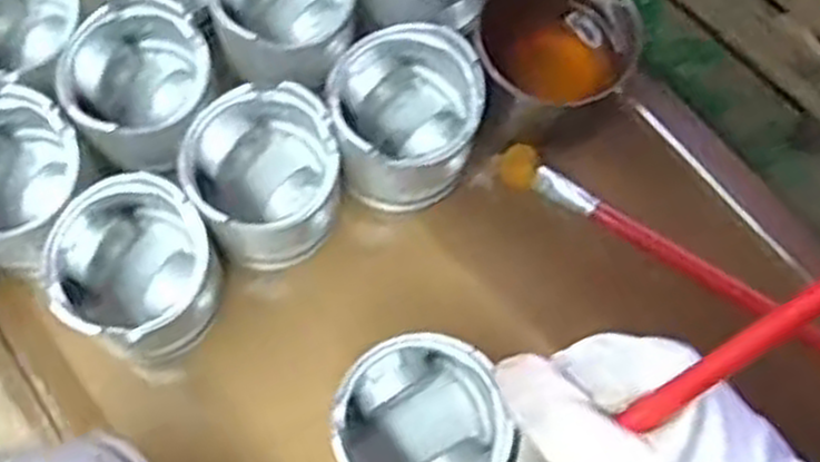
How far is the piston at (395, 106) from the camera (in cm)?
55.0
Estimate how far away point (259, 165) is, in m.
0.502
